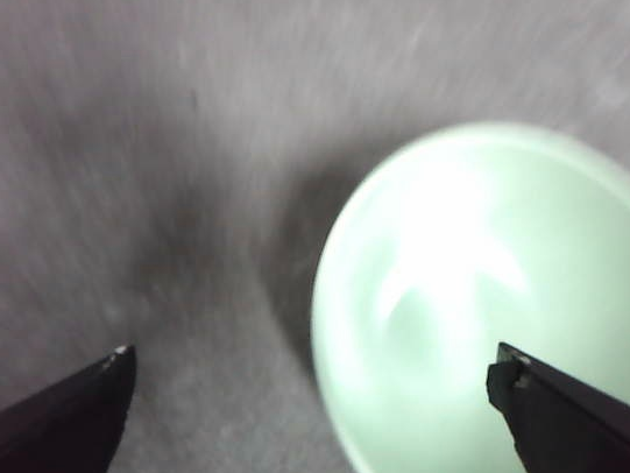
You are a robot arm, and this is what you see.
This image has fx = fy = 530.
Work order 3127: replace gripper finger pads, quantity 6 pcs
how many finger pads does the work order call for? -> The work order calls for 6 pcs.
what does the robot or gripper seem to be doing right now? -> It looks to be lining up its open fingers around the rim of a pale green bowl, maybe to grasp it.
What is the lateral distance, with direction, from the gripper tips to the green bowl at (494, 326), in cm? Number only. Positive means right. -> +8.0
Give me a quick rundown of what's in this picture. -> A blurry wrist-camera view of a shiny pale green bowl on a grey surface, with two dark gripper fingers at the bottom edge.
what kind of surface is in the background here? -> It's a dull grey surface with a slightly mottled look.
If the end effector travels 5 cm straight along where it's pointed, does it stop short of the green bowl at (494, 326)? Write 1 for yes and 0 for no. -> 1
